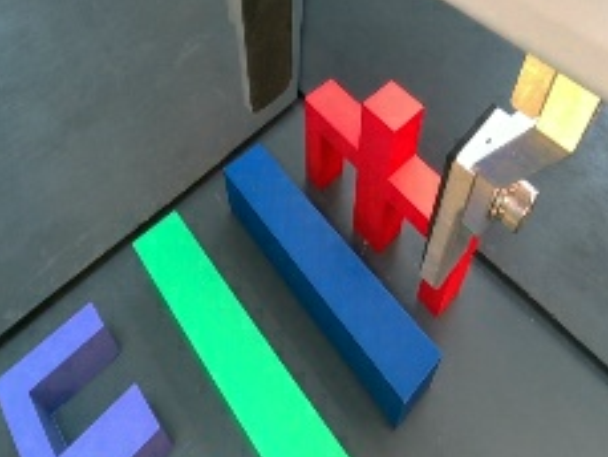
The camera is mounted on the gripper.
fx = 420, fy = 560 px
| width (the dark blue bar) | 1.9 inches |
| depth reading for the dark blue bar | 10.7 inches |
